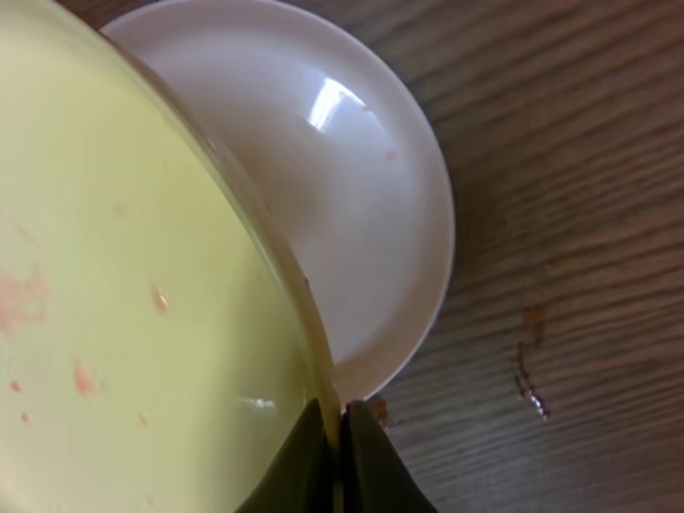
Straight-line distance, the yellow-green plate at (71, 271) to the white plate at (341, 187): 12 cm.
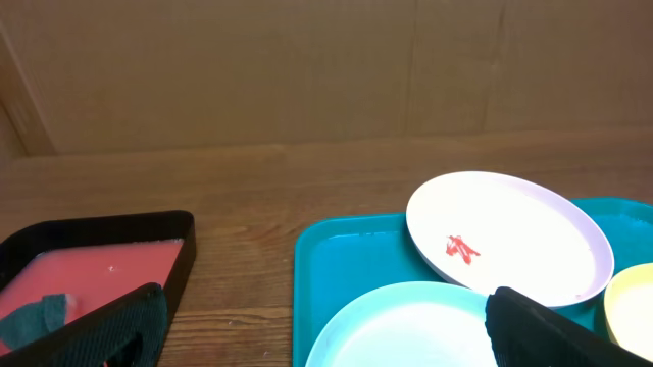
Straight-line distance, the surface at (616, 107) to the tray at (338, 256): 62 cm.
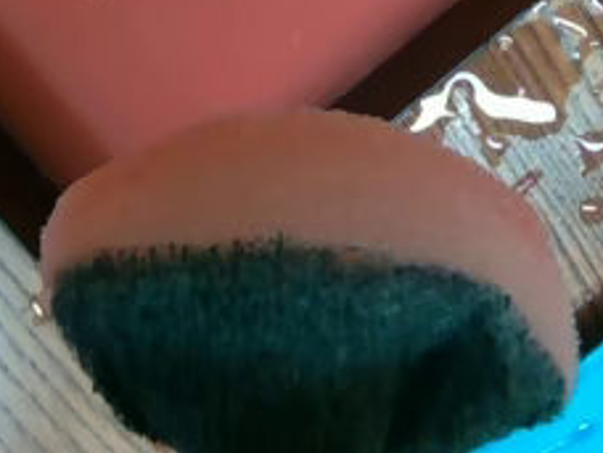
Straight-line distance, the surface at (91, 88) to the surface at (38, 3): 3 cm.
